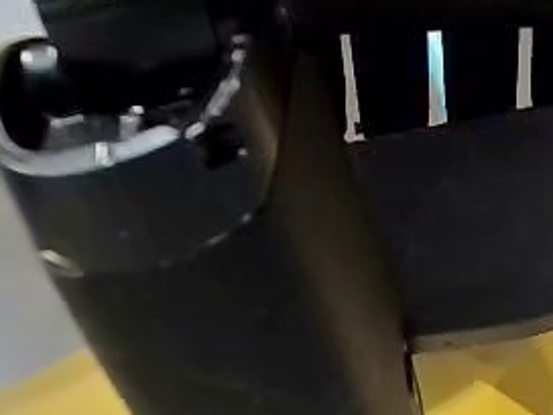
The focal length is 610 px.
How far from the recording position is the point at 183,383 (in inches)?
2.65

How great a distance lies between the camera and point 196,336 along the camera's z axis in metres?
0.064

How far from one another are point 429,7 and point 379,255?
0.030 m

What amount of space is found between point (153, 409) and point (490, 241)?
45 millimetres

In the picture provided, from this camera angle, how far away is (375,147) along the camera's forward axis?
0.078 m

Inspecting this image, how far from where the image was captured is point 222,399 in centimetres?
6.8

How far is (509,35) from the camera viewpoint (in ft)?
0.294

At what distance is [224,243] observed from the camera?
0.059 meters

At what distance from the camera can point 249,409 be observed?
0.223 feet

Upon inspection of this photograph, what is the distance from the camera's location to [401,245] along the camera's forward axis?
0.256 ft

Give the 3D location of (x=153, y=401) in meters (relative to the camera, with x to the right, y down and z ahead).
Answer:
(-0.012, 0.021, 0.070)

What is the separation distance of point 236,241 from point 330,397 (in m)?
0.022

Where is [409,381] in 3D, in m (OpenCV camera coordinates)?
(0.017, 0.023, 0.079)

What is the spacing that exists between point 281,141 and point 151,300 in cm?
2.0

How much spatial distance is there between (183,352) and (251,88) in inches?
1.09

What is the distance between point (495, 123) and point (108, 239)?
4.8cm

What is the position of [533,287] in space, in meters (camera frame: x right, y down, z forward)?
(0.034, 0.011, 0.077)

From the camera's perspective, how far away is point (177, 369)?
0.067 metres
